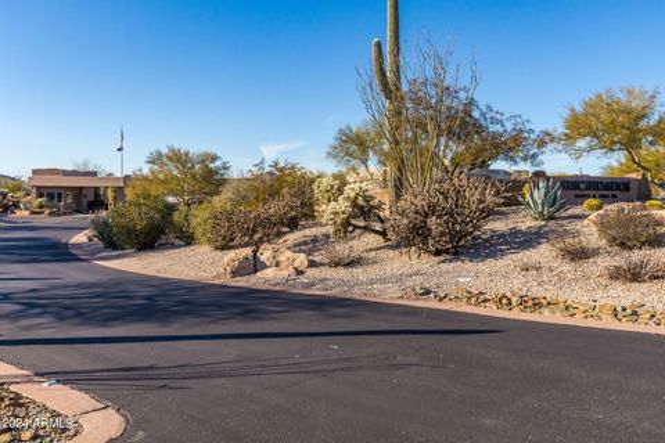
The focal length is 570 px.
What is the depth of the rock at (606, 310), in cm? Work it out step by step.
Opposite edges: (596, 309), (616, 309)
Physical size ≈ 28.6 cm
Size in the image = 616 - 596 = 20 px
Depth = focal length * physical size / size in the image = 570 * 28.6 / 20 = 815.1 cm
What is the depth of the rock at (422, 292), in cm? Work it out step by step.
Opposite edges: (414, 291), (433, 291)
Physical size ≈ 34.9 cm
Size in the image = 433 - 414 = 19 px
Depth = focal length * physical size / size in the image = 570 * 34.9 / 19 = 1047.0 cm
